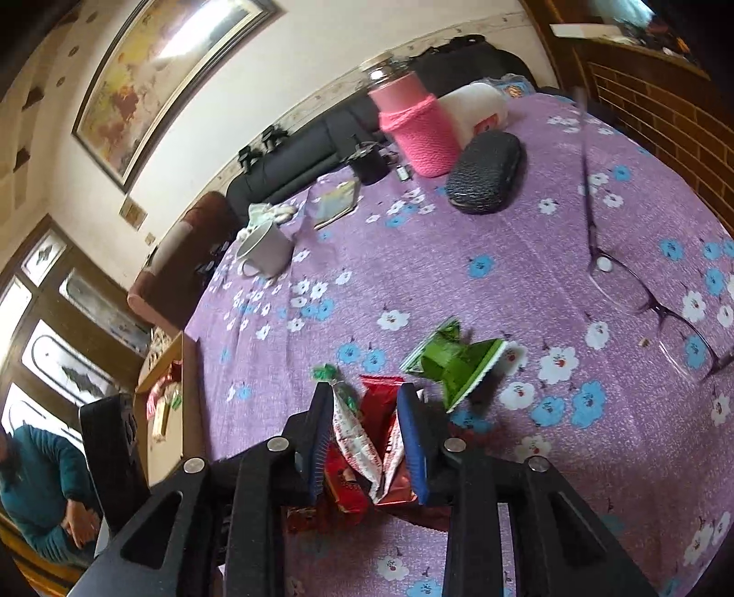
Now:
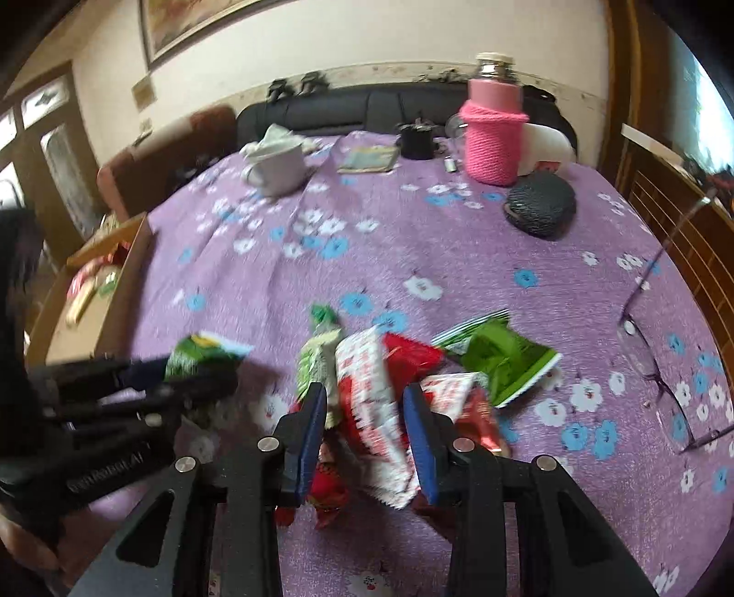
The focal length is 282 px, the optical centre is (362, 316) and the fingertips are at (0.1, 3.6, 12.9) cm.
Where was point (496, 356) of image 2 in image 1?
[441, 368]
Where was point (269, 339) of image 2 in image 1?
[296, 404]
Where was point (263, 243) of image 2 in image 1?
[275, 325]
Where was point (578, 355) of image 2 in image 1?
[543, 325]
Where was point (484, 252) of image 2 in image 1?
[441, 257]
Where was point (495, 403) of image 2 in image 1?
[448, 409]
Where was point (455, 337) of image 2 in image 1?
[416, 358]
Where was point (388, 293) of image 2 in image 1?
[369, 335]
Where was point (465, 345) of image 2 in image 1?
[420, 365]
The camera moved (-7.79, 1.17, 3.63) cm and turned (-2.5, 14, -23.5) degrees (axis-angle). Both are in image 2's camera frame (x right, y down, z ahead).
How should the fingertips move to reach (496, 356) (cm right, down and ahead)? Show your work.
Match in image 1: (441, 368)
Lens distortion: small
With the camera's turn undone = (441, 368) rotated by (2.5, -14, 23.5) degrees = (348, 367)
Shift in x = 348 - 496 = -148 px
Pixels from centre = 348 - 362 = -14 px
Depth = (focal length * move right - pixels from centre * move ahead) / shift = (282 * (-7.79) - (-14) * 3.63) / (-148) = (-2196.78 - (-50.82)) / (-148) = -2145.96 / (-148) = 14.5 cm
Right of the camera: about 7.5 cm
Down from the camera: about 2.2 cm
Offset = (right, down, depth) - fingertips = (7.5, 2.2, 14.5) - (0.1, 3.6, 12.9) = (7.4, -1.4, 1.6) cm
Between the fingers? no
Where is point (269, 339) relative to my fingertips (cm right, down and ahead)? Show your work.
Match in image 1: (296, 404)
Lens distortion: small
With the camera's turn undone = (296, 404) rotated by (2.5, -14, 23.5) degrees = (189, 348)
Shift in x = 189 - 269 = -80 px
Pixels from centre = 189 - 362 = -173 px
Depth = (focal length * move right - pixels from centre * move ahead) / shift = (282 * (-7.79) - (-173) * 3.63) / (-80) = (-2196.78 - (-627.99)) / (-80) = -1568.79 / (-80) = 19.6 cm
Right of the camera: about -6.8 cm
Down from the camera: about 1.6 cm
Offset = (right, down, depth) - fingertips = (-6.8, 1.6, 19.6) - (0.1, 3.6, 12.9) = (-6.9, -2.0, 6.7) cm
Between the fingers? no
